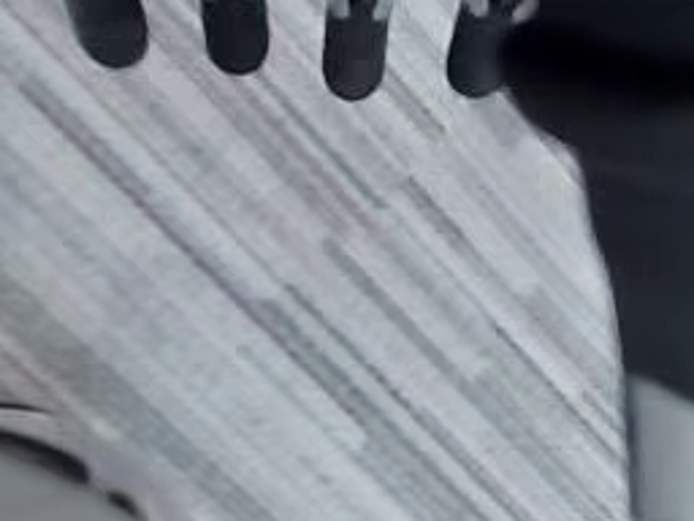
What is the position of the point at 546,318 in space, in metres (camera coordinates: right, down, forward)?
(0.180, 0.054, 0.742)

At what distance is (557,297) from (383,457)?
0.23 metres

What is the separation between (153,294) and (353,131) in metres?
0.22

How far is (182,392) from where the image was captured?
1.973ft

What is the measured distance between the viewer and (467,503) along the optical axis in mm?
676

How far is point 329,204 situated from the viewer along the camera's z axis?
67.7 centimetres

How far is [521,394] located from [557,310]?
8.8 centimetres

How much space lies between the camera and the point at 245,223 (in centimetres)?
64.5

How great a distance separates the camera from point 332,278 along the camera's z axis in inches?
26.22

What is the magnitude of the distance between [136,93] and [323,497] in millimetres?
342

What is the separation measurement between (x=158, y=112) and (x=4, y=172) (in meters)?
0.12

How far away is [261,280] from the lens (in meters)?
0.64

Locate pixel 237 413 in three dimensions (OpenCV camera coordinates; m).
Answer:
(-0.083, 0.116, 0.614)

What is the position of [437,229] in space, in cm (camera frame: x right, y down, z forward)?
(7.9, -2.7, 71.5)

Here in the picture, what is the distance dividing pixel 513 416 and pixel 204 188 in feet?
1.07

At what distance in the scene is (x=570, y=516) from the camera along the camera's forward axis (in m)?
0.71

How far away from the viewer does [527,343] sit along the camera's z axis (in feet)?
2.39

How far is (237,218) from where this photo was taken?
642 mm
